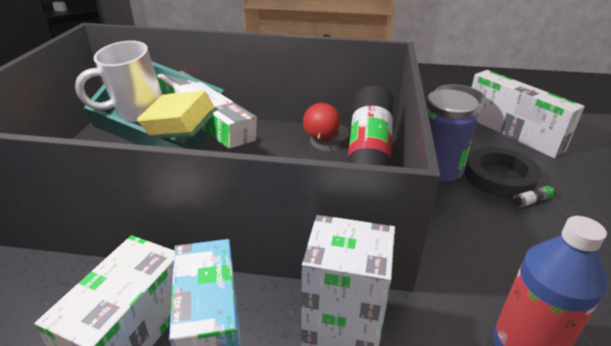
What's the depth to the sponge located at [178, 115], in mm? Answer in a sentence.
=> The depth is 546 millimetres.
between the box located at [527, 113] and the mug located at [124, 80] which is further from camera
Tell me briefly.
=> Farther: the box
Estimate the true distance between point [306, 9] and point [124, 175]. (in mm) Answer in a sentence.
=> I'd say 1468 millimetres.
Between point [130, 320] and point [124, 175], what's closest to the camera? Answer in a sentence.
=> Point [130, 320] is the nearer one.
